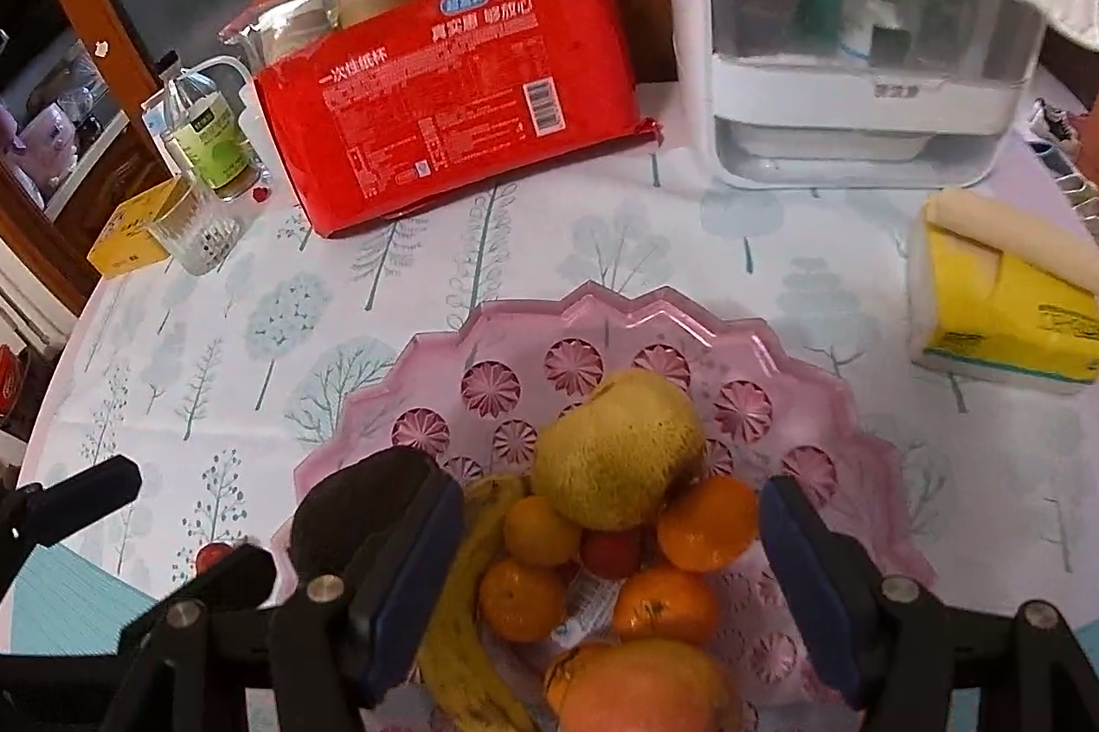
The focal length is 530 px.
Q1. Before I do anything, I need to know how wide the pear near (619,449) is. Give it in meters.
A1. 0.068 m or so.

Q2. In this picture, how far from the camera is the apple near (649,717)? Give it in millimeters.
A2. It's roughly 143 mm from the lens.

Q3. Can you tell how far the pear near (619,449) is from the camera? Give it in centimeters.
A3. Somewhere near 19.2 cm.

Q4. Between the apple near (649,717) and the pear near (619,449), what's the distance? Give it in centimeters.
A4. Around 9.9 cm, point to point.

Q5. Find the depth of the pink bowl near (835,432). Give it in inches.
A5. Looks like 8.1 in.

